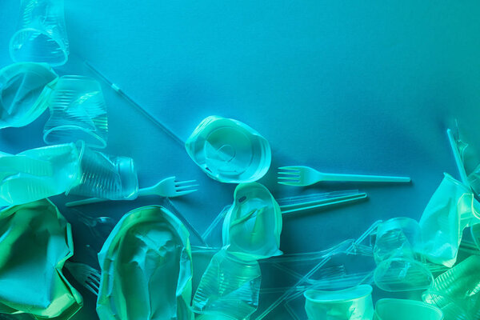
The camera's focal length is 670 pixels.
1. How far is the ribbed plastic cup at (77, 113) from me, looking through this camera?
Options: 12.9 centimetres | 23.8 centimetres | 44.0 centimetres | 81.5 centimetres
81.5 centimetres
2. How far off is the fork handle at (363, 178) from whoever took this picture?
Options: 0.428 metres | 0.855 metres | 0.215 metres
0.855 metres
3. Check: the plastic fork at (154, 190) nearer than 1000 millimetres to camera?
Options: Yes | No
Yes
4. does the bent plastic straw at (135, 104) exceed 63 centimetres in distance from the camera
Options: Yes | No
Yes
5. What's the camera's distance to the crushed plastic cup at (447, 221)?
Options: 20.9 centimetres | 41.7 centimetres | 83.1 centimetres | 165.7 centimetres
83.1 centimetres
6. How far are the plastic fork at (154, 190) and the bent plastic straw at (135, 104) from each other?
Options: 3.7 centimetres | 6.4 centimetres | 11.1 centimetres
11.1 centimetres
